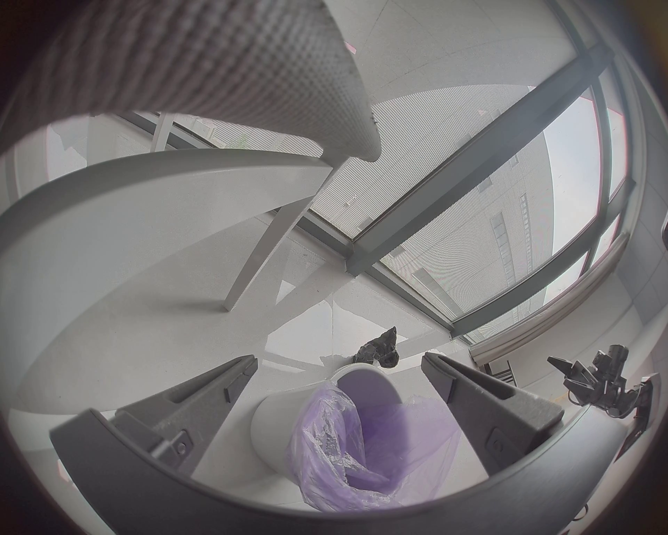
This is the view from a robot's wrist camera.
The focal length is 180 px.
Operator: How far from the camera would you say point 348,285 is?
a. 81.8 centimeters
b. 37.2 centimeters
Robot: a
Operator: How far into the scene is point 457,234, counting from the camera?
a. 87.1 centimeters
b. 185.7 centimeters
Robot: a
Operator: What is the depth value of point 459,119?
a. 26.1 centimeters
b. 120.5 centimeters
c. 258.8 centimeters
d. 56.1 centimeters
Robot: d
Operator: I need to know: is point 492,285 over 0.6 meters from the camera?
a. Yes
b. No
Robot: a
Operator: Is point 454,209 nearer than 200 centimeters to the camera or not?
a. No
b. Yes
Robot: b
